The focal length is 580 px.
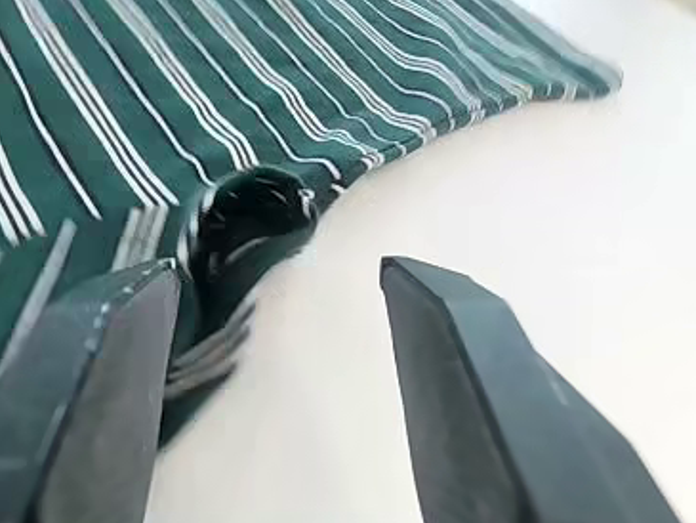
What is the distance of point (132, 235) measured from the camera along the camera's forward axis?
0.158 metres

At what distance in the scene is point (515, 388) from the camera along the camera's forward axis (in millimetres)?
66

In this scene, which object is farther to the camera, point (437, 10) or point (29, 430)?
point (437, 10)

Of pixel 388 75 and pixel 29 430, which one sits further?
pixel 388 75

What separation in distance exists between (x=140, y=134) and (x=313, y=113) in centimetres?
7.1

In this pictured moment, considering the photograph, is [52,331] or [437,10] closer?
[52,331]

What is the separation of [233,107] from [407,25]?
0.128 m

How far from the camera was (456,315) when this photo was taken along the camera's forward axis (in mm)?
75

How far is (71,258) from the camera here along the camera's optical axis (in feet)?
0.483

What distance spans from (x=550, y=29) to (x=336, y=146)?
7.79 inches

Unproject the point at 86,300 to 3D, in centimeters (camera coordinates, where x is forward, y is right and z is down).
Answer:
(7.1, -3.4, 0.5)

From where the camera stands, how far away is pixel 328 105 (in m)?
0.236

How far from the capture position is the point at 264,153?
0.202 metres

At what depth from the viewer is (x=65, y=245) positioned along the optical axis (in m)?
0.149

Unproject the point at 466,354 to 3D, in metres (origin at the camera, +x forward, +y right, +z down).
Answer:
(0.069, 0.013, 0.011)

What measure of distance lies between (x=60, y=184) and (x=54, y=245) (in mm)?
24

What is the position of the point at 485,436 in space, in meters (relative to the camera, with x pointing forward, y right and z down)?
(0.062, 0.014, 0.018)

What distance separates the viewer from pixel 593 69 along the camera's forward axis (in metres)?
0.336

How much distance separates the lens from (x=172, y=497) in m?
0.128

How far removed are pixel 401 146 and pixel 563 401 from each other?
17.9 cm

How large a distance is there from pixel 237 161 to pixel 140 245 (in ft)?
0.169
